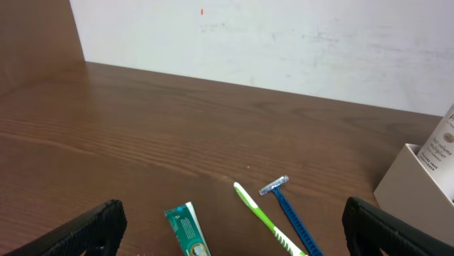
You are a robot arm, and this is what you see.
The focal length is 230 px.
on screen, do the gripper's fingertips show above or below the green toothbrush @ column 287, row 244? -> above
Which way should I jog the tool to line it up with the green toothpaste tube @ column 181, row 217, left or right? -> left
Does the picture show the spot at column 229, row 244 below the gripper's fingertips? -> yes
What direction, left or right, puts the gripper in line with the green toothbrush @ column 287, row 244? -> right
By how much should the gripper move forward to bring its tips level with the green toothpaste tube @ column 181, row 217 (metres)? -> roughly 0.121 m
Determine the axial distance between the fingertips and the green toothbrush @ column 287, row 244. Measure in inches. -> roughly 3.8 in
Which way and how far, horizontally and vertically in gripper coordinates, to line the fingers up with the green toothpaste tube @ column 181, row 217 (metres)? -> left by 0.053 m, down by 0.135 m
